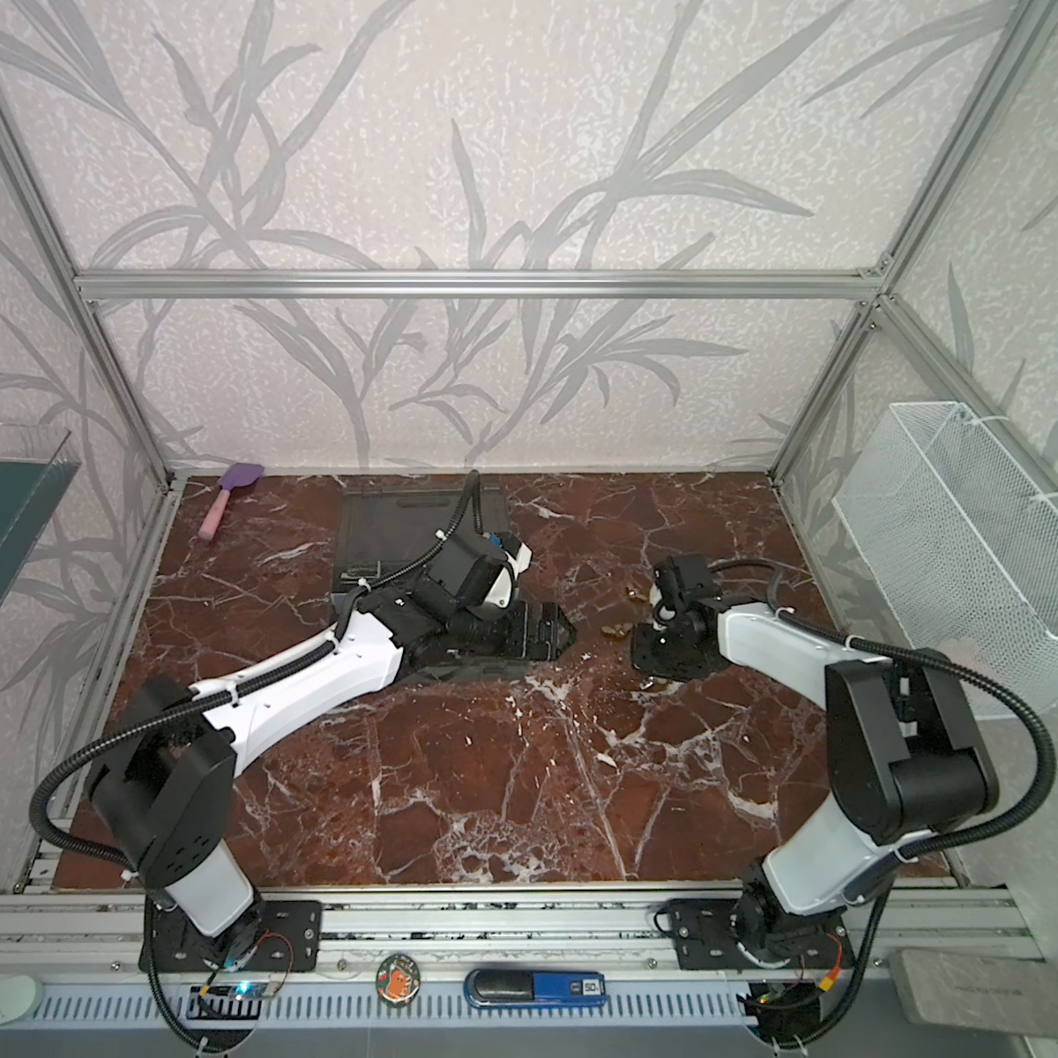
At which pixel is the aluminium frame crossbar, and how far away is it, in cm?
(97, 286), 96.2 cm
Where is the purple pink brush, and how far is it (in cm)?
(240, 475), 124.9 cm
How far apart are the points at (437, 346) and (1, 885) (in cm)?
97.4
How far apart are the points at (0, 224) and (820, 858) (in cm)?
116.9
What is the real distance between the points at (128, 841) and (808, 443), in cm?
120.8
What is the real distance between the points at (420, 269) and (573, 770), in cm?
75.3
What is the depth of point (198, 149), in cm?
84.0
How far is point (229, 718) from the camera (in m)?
0.466
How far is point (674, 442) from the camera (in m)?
1.253
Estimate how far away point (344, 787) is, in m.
0.870
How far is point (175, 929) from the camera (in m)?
0.751
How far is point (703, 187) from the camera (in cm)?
88.7
